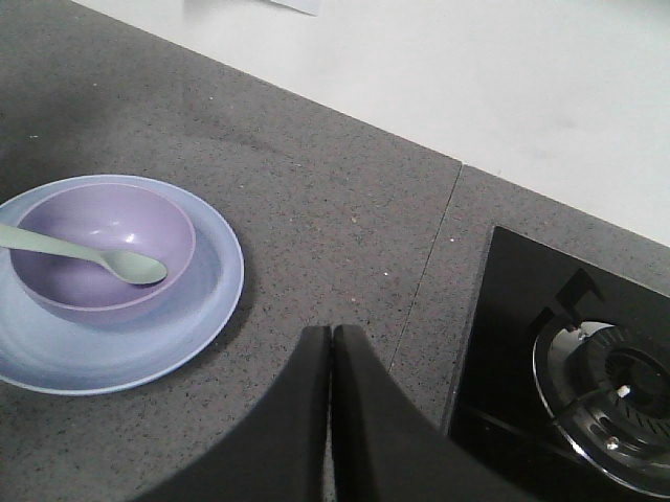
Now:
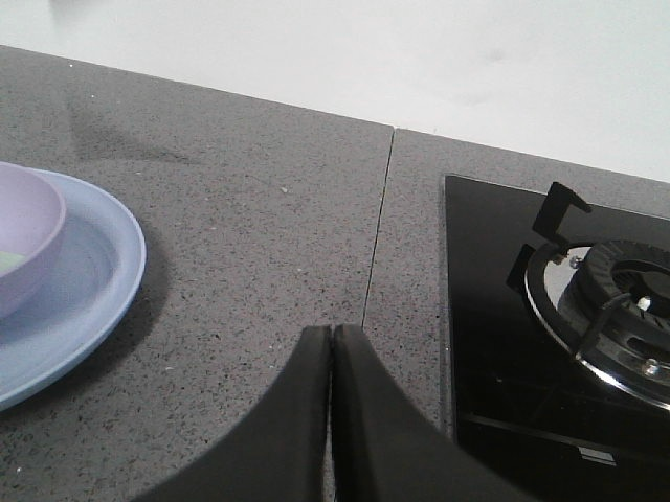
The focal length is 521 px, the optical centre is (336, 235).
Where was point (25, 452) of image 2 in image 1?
[152, 412]
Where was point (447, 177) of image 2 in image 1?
[496, 227]
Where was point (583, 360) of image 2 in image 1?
[559, 426]
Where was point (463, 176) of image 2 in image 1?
[511, 228]
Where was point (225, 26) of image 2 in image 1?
[331, 52]
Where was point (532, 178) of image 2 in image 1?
[575, 238]
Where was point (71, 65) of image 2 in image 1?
[194, 59]
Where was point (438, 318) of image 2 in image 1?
[454, 363]
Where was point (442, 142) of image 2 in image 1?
[502, 186]
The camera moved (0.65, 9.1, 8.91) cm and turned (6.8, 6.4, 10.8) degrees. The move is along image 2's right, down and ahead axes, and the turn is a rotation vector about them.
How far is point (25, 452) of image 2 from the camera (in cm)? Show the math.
Match in image 1: (152, 412)
Lens distortion: small
With the camera's turn undone = (152, 412) rotated by (-6.8, -6.4, -10.8) degrees = (119, 535)
Disparity in x = 119 - 25 = 94 px
Pixels from centre = 119 - 336 = -217 px
Depth = (focal length * move right - pixels from centre * move ahead) / disparity = (521 * 0.65 - (-217) * 8.91) / 94 = (338.65 - (-1933.47)) / 94 = 2272.12 / 94 = 24.2 cm
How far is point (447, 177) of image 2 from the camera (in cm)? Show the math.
Match in image 1: (496, 227)
Lens distortion: small
With the camera's turn undone = (496, 227) rotated by (-6.8, -6.4, -10.8) degrees = (436, 264)
Disparity in y = 264 - 177 = 87 px
Pixels from centre = 264 - 235 = 29 px
Depth = (focal length * move down - pixels from centre * move ahead) / disparity = (521 * 9.1 - 29 * 8.91) / 87 = (4741.1 - 258.39) / 87 = 4482.71 / 87 = 51.5 cm
